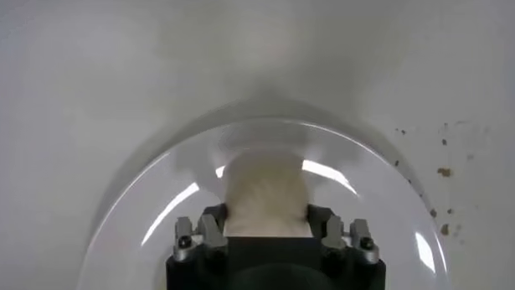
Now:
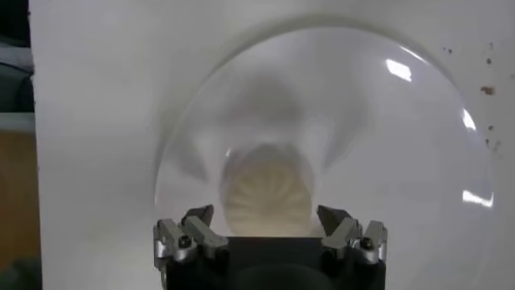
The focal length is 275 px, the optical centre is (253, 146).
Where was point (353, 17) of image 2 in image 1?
[301, 99]
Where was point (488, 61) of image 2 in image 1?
[444, 142]
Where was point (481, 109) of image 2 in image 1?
[439, 192]
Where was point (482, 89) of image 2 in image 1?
[439, 171]
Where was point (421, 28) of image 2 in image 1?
[373, 109]
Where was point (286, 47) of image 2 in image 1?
[224, 139]
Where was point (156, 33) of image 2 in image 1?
[92, 119]
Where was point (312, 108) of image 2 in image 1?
hidden
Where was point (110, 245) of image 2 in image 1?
out of view
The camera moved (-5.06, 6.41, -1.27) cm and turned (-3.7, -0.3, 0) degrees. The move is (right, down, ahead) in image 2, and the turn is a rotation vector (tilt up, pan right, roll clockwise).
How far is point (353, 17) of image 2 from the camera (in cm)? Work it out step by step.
In image 1: (301, 99)
Lens distortion: small
Corrected for the turn = (301, 99) rotated by (3.7, 0.3, 0) degrees = (303, 80)
Shift in y = 80 − 17 = 63 px
Pixels from centre = 80 − 146 = -66 px
Depth = (focal length × move down − pixels from centre × move ahead) / shift = (275 × 6.41 − (-66) × (-1.27)) / 63 = (1762.75 − 83.82) / 63 = 1678.93 / 63 = 26.6 cm
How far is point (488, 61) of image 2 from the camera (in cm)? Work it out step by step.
In image 1: (444, 142)
Lens distortion: small
Corrected for the turn = (444, 142) rotated by (3.7, 0.3, 0) degrees = (447, 124)
Shift in y = 124 − 61 = 63 px
Pixels from centre = 124 − 146 = -22 px
Depth = (focal length × move down − pixels from centre × move ahead) / shift = (275 × 6.41 − (-22) × (-1.27)) / 63 = (1762.75 − 27.94) / 63 = 1734.81 / 63 = 27.5 cm
